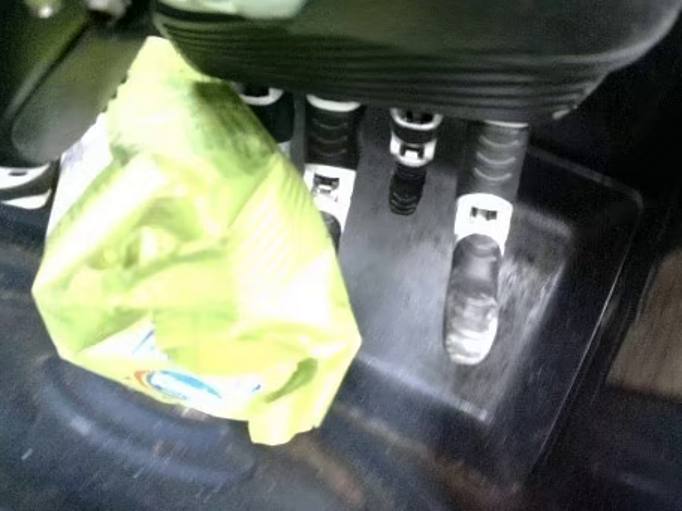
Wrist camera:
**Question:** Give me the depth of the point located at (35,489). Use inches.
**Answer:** 3.8 inches

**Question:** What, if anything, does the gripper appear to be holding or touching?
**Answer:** Apparently a crumpled yellow-green packet

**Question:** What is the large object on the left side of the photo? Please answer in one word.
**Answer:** Packet

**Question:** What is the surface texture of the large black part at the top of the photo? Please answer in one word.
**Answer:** Ribbed

